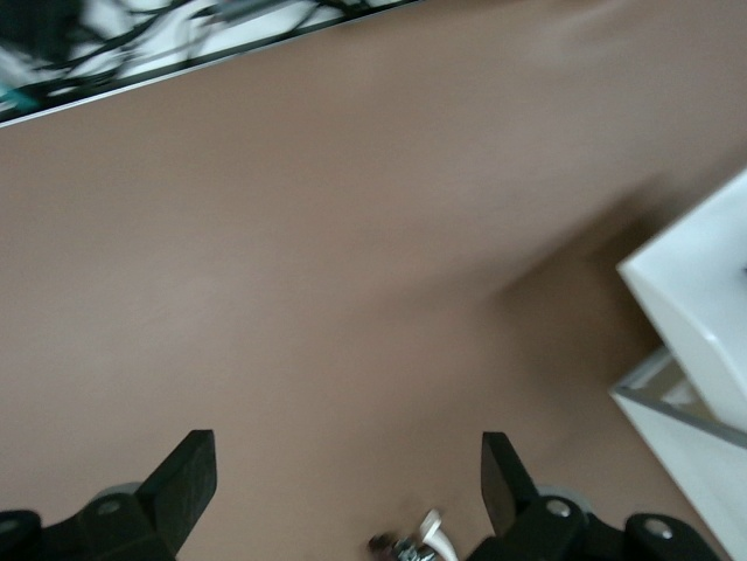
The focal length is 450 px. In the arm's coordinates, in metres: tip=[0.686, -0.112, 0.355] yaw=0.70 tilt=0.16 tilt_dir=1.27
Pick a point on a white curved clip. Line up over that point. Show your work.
White curved clip: at (434, 538)
Spot straight below the gripper: (327, 339)
Error right in the image ≈ 0.121 m
Error up in the image ≈ -0.239 m
Image right, in the arm's axes = (cos(yaw), sin(yaw)) = (cos(0.70), sin(0.70)) = (0.765, 0.644)
Image up, in the arm's axes = (-sin(yaw), cos(yaw)) = (-0.644, 0.765)
Move = error right × image right + error up × image up = 0.121 × (0.765, 0.644) + (-0.239) × (-0.644, 0.765) = (0.246, -0.105) m
Goal = tip + move = (0.686, -0.112) + (0.246, -0.105) = (0.932, -0.217) m
Distance to move = √(0.246² + (-0.105)²) = 0.267 m
Lined up to begin with (within 0.02 m)? 0.267 ≥ 0.02, so no
